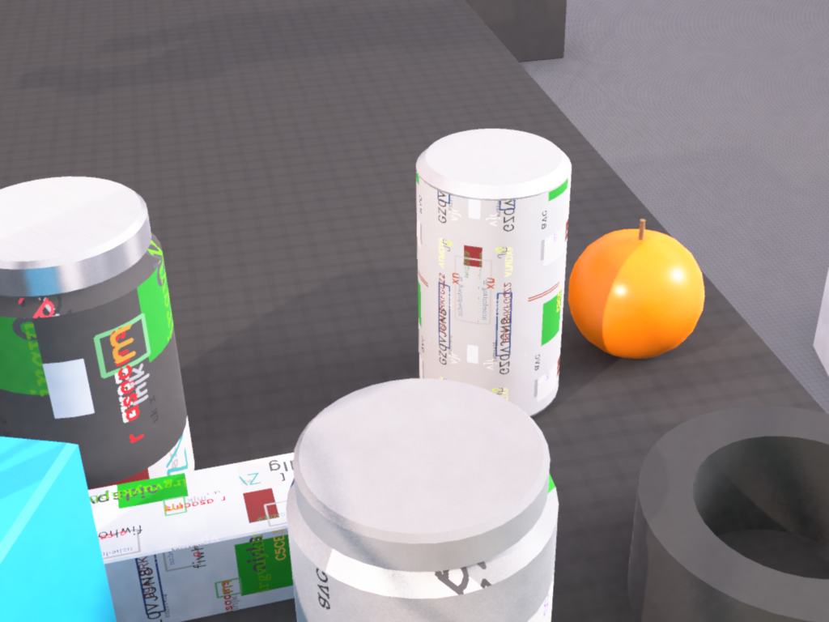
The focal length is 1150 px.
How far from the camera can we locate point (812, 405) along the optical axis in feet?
1.763

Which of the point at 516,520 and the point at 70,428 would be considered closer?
the point at 516,520

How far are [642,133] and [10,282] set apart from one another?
279.1cm

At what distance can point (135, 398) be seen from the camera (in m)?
0.438

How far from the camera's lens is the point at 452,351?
508 millimetres

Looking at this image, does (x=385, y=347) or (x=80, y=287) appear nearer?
(x=80, y=287)

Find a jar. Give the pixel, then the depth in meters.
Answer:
[422, 509], 0.334 meters

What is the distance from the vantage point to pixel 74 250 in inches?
15.89

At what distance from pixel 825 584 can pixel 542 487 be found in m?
0.107

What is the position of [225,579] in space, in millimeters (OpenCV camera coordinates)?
(-70, 99, 424)

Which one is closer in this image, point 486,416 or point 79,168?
point 486,416

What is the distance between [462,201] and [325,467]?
0.509 ft

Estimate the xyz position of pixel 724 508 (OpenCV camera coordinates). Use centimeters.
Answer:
(12.3, 7.8, 45.7)

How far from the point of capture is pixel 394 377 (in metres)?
0.563

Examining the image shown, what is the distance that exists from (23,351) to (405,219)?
32.9cm

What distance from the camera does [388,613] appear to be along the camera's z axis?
33.6 cm

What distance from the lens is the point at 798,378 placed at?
2093mm

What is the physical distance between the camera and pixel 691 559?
386 millimetres
